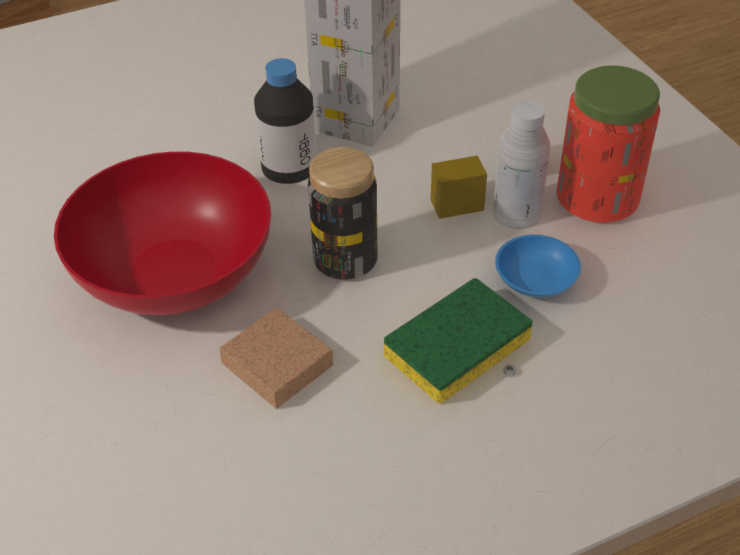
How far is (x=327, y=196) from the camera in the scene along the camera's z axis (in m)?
0.94

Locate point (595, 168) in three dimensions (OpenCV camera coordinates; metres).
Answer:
(0.213, -0.103, 1.006)

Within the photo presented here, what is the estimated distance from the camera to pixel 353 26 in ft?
3.44

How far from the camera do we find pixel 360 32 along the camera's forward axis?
105.0 cm

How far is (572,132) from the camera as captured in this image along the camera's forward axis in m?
1.00

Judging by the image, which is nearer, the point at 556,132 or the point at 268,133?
the point at 268,133

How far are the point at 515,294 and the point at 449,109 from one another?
0.29 meters

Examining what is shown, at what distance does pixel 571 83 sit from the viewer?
4.015 feet

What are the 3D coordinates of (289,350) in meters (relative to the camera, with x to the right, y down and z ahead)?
(-0.070, 0.063, 0.918)

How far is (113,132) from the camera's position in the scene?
1172 mm

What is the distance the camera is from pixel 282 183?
1107 millimetres

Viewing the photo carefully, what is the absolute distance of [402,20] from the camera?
1.32 m

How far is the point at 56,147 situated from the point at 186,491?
48.0 cm

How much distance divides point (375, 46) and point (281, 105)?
4.45 inches

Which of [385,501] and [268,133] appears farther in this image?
[268,133]

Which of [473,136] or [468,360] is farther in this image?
[473,136]

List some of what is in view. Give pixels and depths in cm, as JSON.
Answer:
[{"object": "block", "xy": [458, 186], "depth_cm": 104.2}, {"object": "bowl", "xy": [537, 265], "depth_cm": 101.2}]

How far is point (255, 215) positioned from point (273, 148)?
94 mm
